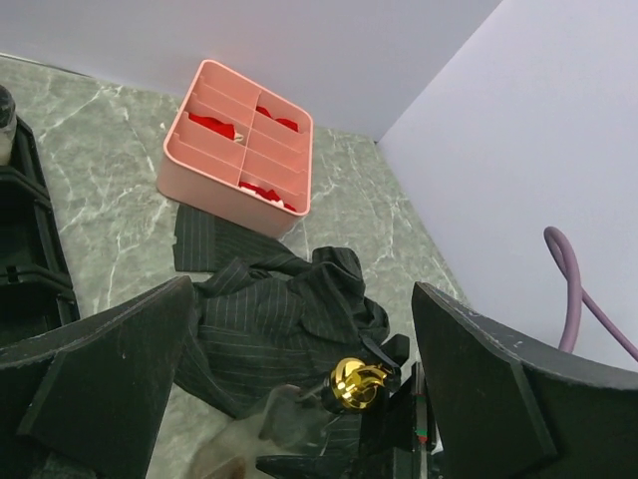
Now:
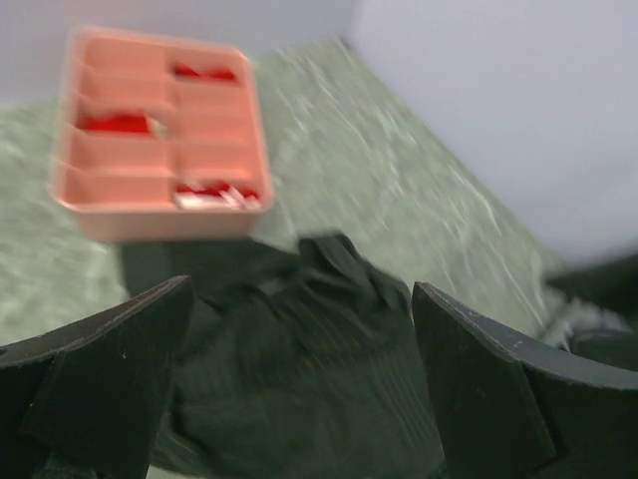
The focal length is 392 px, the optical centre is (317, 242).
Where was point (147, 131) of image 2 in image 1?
[230, 135]
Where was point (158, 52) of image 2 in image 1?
[256, 90]
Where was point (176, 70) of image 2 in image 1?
[258, 107]
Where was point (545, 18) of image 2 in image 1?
[525, 168]
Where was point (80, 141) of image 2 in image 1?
[184, 119]
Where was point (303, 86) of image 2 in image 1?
[339, 157]
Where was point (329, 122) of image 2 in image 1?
[352, 188]
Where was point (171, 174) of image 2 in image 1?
[240, 169]
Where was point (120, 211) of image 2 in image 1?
[202, 174]
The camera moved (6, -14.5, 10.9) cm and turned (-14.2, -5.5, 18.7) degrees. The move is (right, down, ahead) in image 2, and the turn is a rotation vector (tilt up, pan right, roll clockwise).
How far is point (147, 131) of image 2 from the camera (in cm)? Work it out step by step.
In image 1: (230, 135)
Lens distortion: small
Corrected for the turn = (230, 135) rotated by (14.2, 5.5, -18.7) degrees = (214, 58)
Parallax in y = 58 - 131 = -73 px
Pixels from centre = 58 - 242 = -184 px
Depth = (focal length · move down - pixels from centre · move ahead) / parallax = (392 · (-14.5) - (-184) · 10.9) / (-73) = (-5684 - (-2005.6)) / (-73) = -3678.4 / (-73) = 50.4 cm
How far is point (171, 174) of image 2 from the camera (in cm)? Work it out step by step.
In image 1: (240, 169)
Lens distortion: small
Corrected for the turn = (240, 169) rotated by (14.2, 5.5, -18.7) degrees = (237, 91)
Parallax in y = 91 - 174 = -83 px
Pixels from centre = 91 - 242 = -151 px
Depth = (focal length · move down - pixels from centre · move ahead) / parallax = (392 · (-14.5) - (-151) · 10.9) / (-83) = (-5684 - (-1645.9)) / (-83) = -4038.1 / (-83) = 48.7 cm
